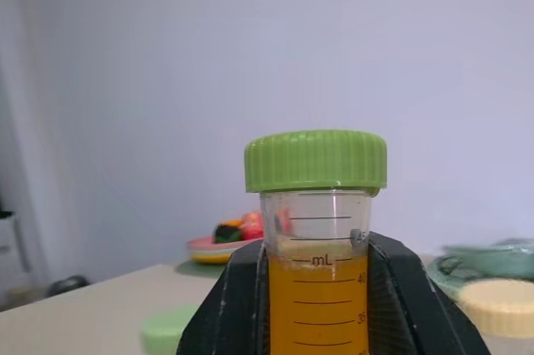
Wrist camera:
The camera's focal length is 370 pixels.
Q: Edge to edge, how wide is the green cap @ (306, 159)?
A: 0.011 m
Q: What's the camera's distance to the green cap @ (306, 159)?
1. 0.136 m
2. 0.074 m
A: 2
